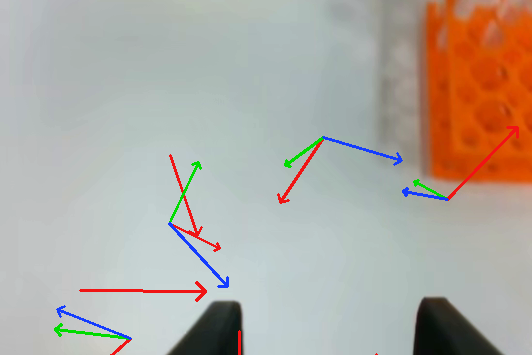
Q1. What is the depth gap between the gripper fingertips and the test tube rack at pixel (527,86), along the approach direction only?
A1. 34.8 centimetres

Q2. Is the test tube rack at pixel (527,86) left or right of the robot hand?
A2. Right

